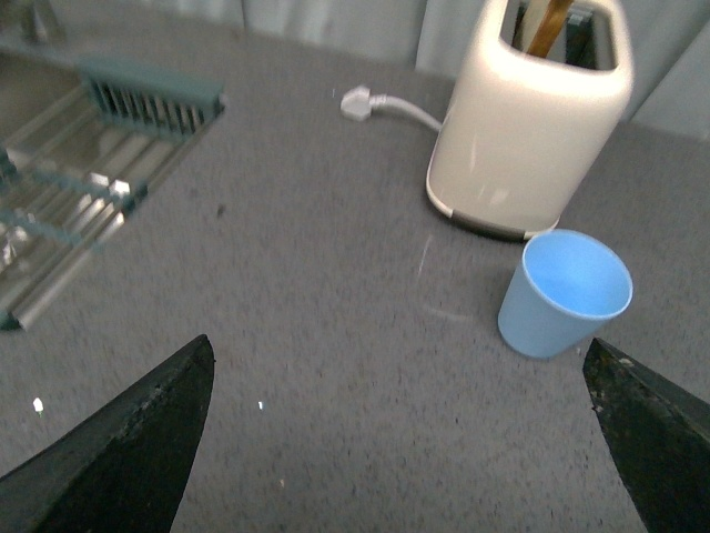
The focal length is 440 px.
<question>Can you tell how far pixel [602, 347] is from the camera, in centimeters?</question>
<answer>9.7 centimeters</answer>
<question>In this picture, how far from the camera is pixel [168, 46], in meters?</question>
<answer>0.630 meters</answer>
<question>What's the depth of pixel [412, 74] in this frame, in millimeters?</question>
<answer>628 millimeters</answer>
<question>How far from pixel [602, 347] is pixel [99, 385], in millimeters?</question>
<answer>333 millimeters</answer>
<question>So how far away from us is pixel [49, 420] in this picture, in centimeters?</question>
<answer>30.1 centimeters</answer>
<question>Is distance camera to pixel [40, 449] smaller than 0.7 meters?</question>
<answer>yes</answer>
